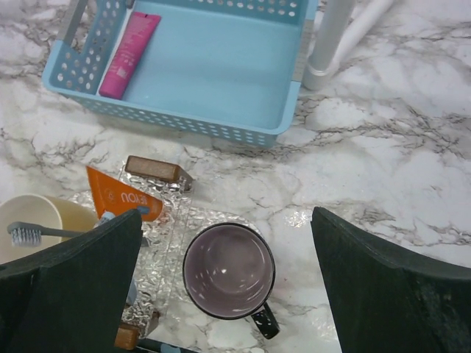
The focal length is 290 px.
On which side, left or right, of the fingers is the toothbrush at <26, 234>?
Left

What is the separation between the fingertips and the purple cup?
21.8 cm

How much more forward travel do the fingers need to be level with the toothbrush at <26, 234>?
1.5 cm

